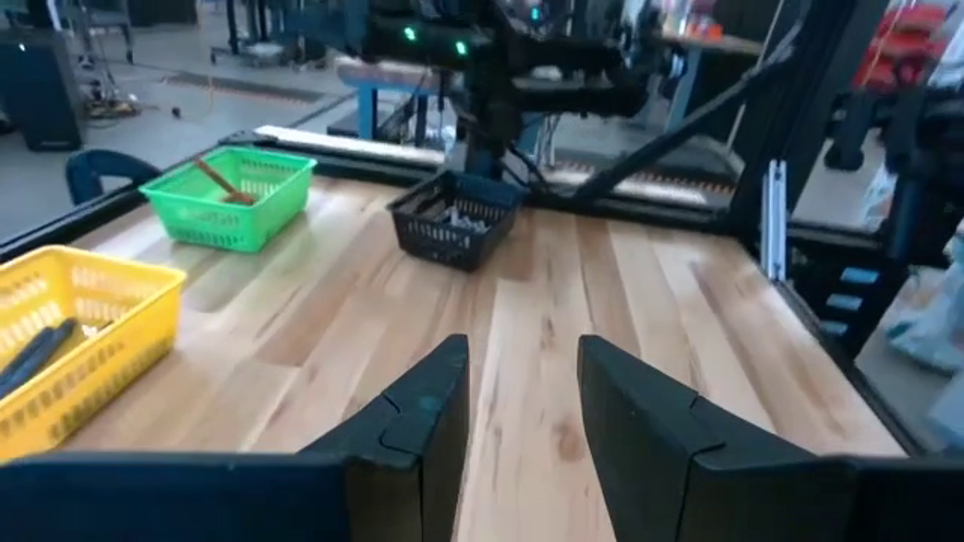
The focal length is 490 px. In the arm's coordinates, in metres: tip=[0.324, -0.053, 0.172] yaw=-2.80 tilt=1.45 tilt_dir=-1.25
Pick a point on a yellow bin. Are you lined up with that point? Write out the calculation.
Yellow bin: pixel (65, 283)
Spot straight below the gripper: below the image
Offset right in the image ≈ -0.304 m
Offset up in the image ≈ 0.223 m
Image right, in the arm's axes = (cos(yaw), sin(yaw)) = (cos(-2.80), sin(-2.80)) = (-0.942, -0.335)
Image up, in the arm's axes = (-sin(yaw), cos(yaw)) = (0.335, -0.942)
Move = offset right × image right + offset up × image up = -0.304 × (-0.942, -0.335) + 0.223 × (0.335, -0.942) = (0.361, -0.108) m
Goal = tip + move = (0.324, -0.053) + (0.361, -0.108) = (0.685, -0.161) m
Length of the move = √(0.361² + (-0.108)²) = 0.377 m
Lined up (within 0.02 m)? 0.377 ≥ 0.02, so no
